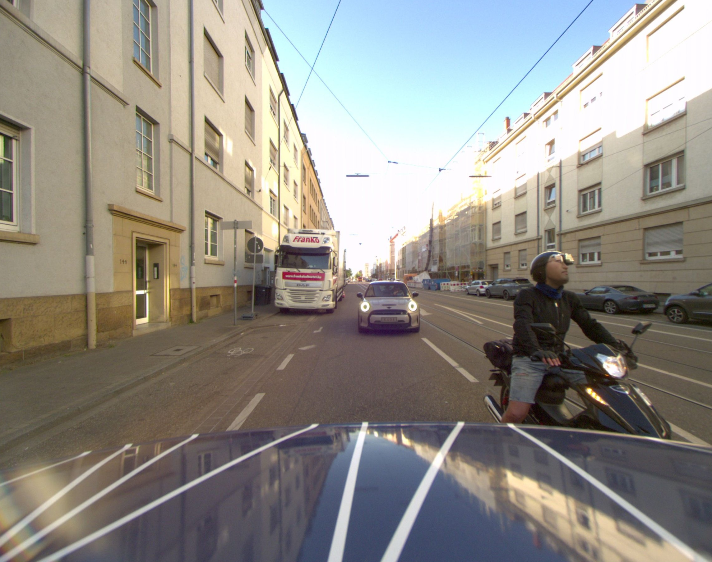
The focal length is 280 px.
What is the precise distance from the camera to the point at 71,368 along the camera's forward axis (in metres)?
5.07

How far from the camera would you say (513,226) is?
25481 millimetres

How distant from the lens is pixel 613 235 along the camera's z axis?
50.8ft

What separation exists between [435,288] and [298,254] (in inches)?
1100

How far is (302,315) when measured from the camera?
13.0 meters

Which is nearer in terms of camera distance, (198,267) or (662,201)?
(198,267)

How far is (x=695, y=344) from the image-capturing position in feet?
21.6

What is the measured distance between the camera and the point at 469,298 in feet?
73.3

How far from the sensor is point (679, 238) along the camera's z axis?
40.8ft

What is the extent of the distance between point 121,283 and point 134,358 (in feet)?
6.31

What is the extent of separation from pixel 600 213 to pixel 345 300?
1723 centimetres

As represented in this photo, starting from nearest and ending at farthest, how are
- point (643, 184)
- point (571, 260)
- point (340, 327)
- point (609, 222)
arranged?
point (340, 327), point (643, 184), point (609, 222), point (571, 260)

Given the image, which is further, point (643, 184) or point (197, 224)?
point (643, 184)

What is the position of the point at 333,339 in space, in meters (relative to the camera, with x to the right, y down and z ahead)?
(-0.60, 1.61, 7.82)

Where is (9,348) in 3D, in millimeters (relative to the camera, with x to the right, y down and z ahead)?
(-5260, 1029, 4510)

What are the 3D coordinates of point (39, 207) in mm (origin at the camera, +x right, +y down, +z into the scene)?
(-5309, -1224, 4966)

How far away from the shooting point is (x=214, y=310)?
1121 centimetres

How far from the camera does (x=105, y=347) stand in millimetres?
6181

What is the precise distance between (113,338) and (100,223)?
2.47m

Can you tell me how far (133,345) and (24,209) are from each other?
10.8 ft

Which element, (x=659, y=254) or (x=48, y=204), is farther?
(x=659, y=254)

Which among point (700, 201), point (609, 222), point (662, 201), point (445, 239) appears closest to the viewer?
point (700, 201)

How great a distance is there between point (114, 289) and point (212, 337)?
2.38m
